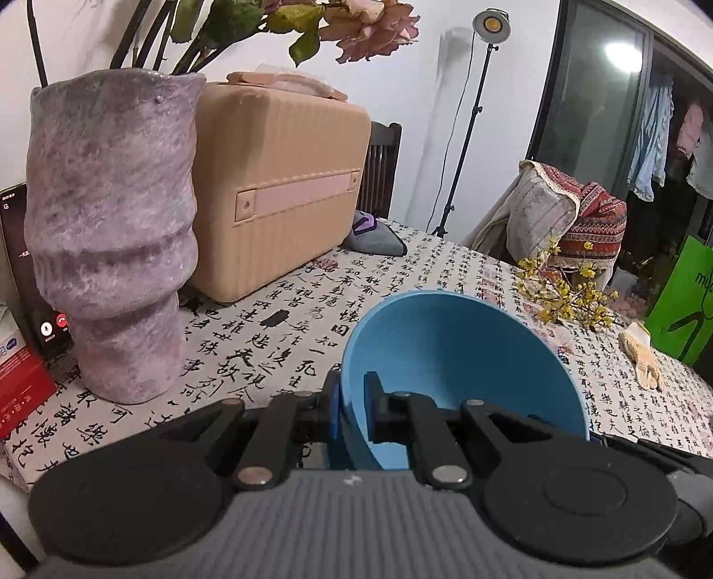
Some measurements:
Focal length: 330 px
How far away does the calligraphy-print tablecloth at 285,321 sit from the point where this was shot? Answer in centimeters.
37.5 cm
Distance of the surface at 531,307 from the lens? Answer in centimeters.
55.3 cm
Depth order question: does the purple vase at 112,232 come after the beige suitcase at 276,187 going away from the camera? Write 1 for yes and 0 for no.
0
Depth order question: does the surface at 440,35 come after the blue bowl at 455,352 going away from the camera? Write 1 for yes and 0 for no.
1
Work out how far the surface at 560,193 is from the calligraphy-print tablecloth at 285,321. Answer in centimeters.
106.8 cm
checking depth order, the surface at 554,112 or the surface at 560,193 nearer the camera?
the surface at 560,193
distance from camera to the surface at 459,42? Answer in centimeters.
137.4 cm
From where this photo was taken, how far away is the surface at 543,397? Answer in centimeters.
18.8 cm
